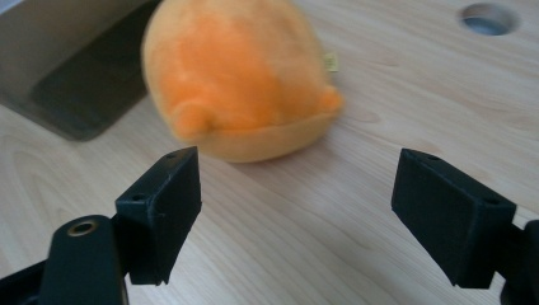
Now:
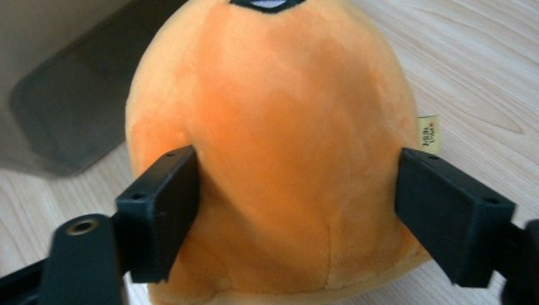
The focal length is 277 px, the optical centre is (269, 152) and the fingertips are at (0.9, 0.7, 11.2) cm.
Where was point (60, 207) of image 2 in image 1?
[86, 161]
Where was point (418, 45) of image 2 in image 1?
[330, 24]
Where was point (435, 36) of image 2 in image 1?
[340, 18]
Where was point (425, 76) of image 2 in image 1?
[337, 43]
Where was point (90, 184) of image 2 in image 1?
[108, 143]
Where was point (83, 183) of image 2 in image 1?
[102, 143]
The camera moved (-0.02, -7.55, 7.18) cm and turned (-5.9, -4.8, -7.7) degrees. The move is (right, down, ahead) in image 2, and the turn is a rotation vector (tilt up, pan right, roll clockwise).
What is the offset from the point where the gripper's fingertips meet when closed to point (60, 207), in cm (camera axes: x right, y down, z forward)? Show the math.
In image 1: (86, 161)
Lens distortion: small
Corrected for the turn = (86, 161) rotated by (5.9, 4.8, 7.7) degrees = (119, 111)
Disparity in y = 111 - 207 = -96 px
Pixels from centre = 111 - 152 = -41 px
Depth = (focal length · move down - pixels from centre · move ahead) / disparity = (277 · (-7.55) - (-41) · 7.18) / (-96) = (-2091.35 - (-294.38)) / (-96) = -1796.97 / (-96) = 18.7 cm
Right of the camera = (x - centre x) · depth / focal length = (60 - 269) · 18.7 / 277 = -14.1 cm
Down from the camera = (y - centre y) · depth / focal length = (207 - 152) · 18.7 / 277 = 3.7 cm
Offset = (right, down, depth) - fingertips = (-14.1, 3.7, 18.7) - (0.9, 0.7, 11.2) = (-15.0, 3.0, 7.5) cm
Between the fingers? no
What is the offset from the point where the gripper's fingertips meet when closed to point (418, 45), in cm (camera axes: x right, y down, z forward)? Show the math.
In image 1: (330, 24)
Lens distortion: small
Corrected for the turn = (330, 24) rotated by (5.9, 4.8, 7.7) degrees = (379, -4)
Disparity in y = -4 - 45 = -49 px
Pixels from centre = -4 - 152 = -156 px
Depth = (focal length · move down - pixels from centre · move ahead) / disparity = (277 · (-7.55) - (-156) · 7.18) / (-49) = (-2091.35 - (-1120.08)) / (-49) = -971.27 / (-49) = 19.8 cm
Right of the camera ≈ 10.8 cm
Down from the camera ≈ -7.7 cm
Offset = (right, down, depth) - fingertips = (10.8, -7.7, 19.8) - (0.9, 0.7, 11.2) = (9.9, -8.4, 8.6) cm
Between the fingers? no
